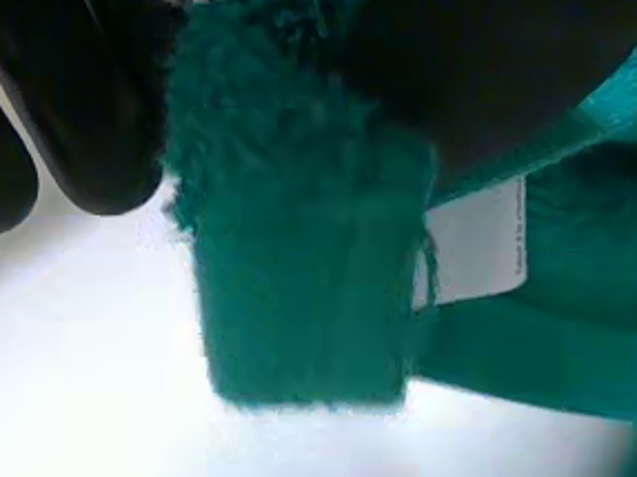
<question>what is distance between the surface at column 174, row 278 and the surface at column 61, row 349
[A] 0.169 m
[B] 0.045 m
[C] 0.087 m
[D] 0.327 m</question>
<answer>[C] 0.087 m</answer>
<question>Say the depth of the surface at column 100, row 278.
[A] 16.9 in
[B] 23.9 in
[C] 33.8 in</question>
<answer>[B] 23.9 in</answer>
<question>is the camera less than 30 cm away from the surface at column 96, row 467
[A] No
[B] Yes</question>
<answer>[A] No</answer>
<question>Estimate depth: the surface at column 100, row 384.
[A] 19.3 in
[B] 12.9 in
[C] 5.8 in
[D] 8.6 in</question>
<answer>[A] 19.3 in</answer>
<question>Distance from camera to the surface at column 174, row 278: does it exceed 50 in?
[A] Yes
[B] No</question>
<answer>[B] No</answer>
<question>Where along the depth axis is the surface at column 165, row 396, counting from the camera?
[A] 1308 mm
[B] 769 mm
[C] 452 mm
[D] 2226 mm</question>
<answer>[C] 452 mm</answer>
